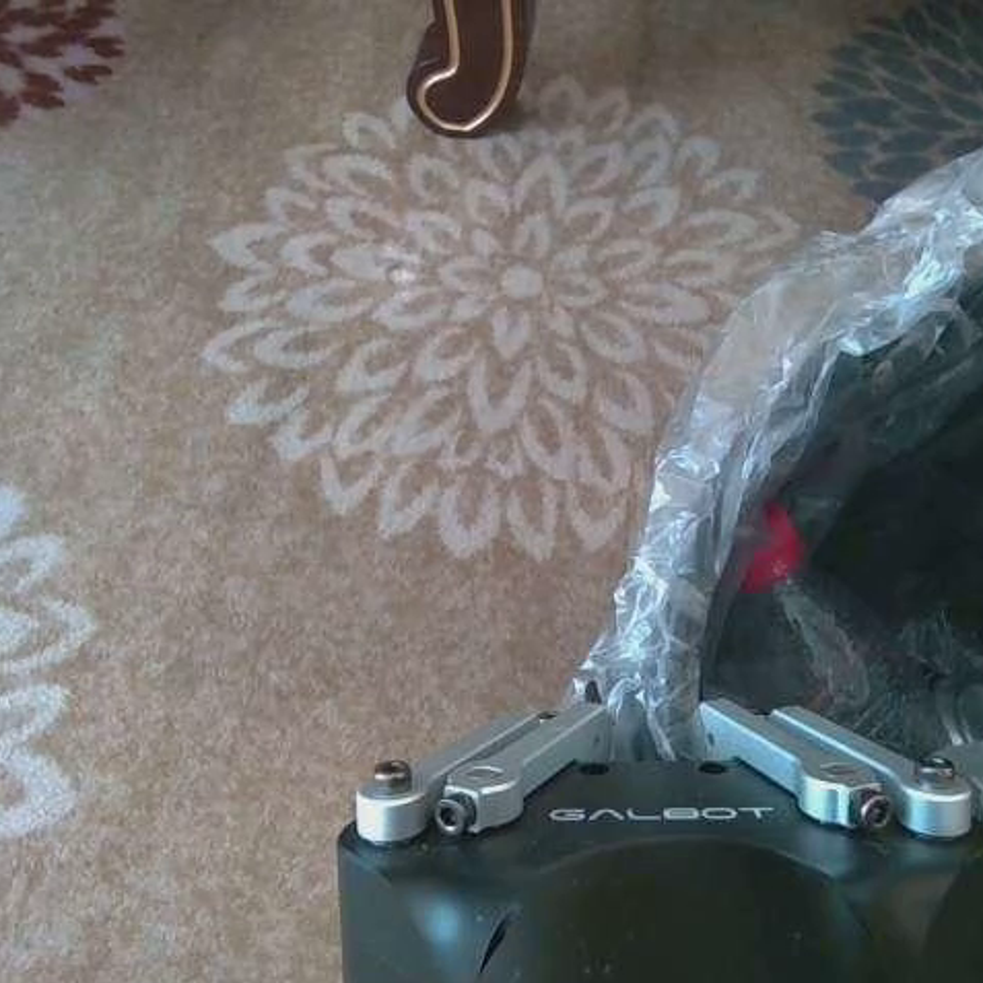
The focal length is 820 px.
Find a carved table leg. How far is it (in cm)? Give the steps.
Location: (470, 62)
Edge pixels: (416, 54), (521, 74)
Size in the image = √((521 − 416)² + (74 − 54)²) = 107 px
Actual size ≈ 8.7 cm
Depth = focal length × actual size ÷ size in the image = 820 × 8.7 ÷ 107 = 66.7 cm
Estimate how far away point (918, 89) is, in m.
0.743
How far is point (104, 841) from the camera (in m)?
0.446
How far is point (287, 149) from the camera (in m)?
0.656
